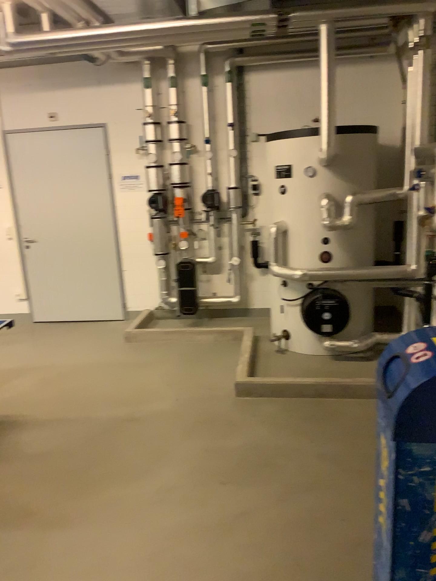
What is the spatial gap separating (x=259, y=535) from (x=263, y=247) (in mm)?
2624

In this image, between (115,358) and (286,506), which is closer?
(286,506)

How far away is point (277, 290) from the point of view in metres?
4.52

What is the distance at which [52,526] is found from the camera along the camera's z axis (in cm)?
238

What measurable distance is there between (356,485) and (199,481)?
837 mm

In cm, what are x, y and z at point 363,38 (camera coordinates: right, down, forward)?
(113, -189, 373)

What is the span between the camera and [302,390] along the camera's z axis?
140 inches

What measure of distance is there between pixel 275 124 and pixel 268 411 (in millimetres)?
2314

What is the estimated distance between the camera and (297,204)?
4172 mm

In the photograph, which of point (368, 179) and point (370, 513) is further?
point (368, 179)

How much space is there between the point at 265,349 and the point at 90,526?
2425 mm

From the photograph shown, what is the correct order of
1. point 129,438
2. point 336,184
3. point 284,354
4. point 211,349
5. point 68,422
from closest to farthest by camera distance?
1. point 129,438
2. point 68,422
3. point 336,184
4. point 284,354
5. point 211,349

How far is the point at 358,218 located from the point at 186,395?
198 cm

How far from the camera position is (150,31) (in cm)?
366

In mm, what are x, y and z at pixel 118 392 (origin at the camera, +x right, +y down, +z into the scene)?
(-780, 856, 3816)

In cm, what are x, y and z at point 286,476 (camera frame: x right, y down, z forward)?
(38, 106, 265)

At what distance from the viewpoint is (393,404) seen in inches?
60.9

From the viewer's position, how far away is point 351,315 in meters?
4.33

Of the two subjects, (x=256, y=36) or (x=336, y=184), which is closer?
(x=256, y=36)

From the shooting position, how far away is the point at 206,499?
99.0 inches

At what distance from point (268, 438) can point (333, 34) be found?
117 inches

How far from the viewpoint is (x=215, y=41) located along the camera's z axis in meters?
3.89

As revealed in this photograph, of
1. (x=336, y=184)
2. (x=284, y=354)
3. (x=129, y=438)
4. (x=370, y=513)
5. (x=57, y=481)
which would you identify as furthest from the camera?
(x=284, y=354)
